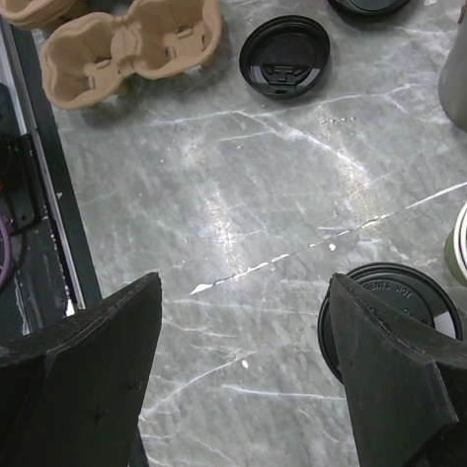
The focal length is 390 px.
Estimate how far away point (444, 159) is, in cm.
35.6
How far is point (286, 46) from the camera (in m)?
0.40
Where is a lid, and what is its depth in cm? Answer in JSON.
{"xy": [283, 58], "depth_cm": 40.0}
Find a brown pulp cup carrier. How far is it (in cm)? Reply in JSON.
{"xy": [165, 38], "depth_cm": 44.1}
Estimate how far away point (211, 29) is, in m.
0.39
